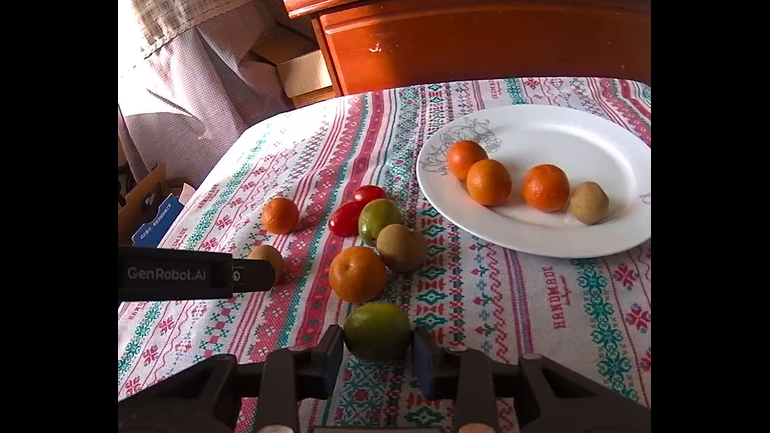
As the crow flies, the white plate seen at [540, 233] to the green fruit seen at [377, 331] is 119 mm.
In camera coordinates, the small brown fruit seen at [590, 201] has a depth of 180 mm.
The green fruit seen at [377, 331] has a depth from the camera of 129 mm.
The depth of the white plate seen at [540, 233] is 189 mm.
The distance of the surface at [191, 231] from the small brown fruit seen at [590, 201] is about 334 mm.
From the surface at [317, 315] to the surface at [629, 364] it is 173 mm.
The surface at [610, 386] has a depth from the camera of 118 mm.
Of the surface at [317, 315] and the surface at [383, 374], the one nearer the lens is the surface at [383, 374].
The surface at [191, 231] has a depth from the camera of 297 mm.
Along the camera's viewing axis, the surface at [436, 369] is 91 mm out.
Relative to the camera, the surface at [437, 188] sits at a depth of 237 mm.
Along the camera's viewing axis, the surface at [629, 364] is 122 mm out.
